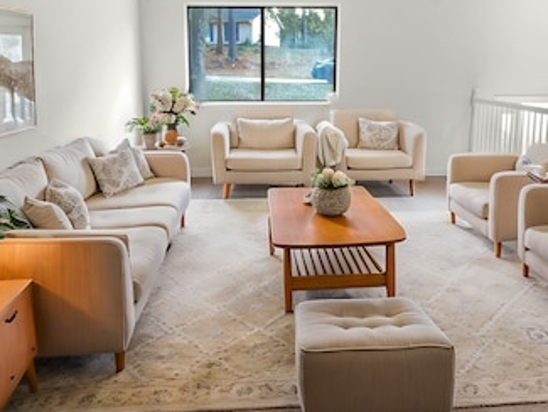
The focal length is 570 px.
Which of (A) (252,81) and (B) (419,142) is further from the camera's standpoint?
(A) (252,81)

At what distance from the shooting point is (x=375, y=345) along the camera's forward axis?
2.19 meters

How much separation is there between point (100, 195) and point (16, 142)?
2.79ft

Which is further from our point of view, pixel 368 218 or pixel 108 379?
pixel 368 218

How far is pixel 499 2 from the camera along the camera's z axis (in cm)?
687

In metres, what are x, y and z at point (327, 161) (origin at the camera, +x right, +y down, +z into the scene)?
(0.55, -0.47, 5.83)

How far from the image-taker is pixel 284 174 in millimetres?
5952

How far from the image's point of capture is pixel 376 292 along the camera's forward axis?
3.69 meters

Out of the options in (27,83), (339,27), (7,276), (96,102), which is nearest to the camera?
(7,276)

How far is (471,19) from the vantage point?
273 inches

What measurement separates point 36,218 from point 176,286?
1.14 m

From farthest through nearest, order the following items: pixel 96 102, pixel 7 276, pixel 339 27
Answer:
pixel 339 27 → pixel 96 102 → pixel 7 276

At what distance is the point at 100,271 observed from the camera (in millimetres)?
2580

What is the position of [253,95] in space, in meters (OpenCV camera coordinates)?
(-0.26, -1.43, 7.27)

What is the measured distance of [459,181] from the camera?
16.4 ft

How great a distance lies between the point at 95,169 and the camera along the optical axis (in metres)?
4.32

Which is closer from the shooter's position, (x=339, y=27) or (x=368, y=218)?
(x=368, y=218)

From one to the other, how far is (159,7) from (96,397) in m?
5.32

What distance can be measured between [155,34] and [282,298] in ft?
14.6

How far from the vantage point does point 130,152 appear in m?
4.62

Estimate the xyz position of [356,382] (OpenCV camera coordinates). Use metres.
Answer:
(0.31, 0.65, 2.20)

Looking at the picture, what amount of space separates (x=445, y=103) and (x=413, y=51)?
2.56 ft

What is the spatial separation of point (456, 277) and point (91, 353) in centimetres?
238
